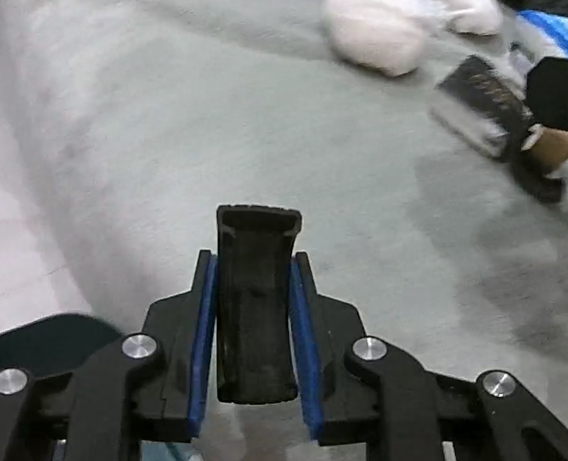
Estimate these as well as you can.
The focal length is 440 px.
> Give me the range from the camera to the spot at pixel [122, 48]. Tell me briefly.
Roughly 9.6 inches.
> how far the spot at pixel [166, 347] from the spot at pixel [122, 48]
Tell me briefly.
Around 8.8 inches.
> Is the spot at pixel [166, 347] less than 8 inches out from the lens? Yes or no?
yes
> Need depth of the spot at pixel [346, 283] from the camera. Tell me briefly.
Roughly 7.0 inches.
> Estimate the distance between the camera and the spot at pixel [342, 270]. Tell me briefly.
Roughly 7.1 inches.
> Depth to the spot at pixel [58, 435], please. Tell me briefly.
Estimated at 2.6 inches.
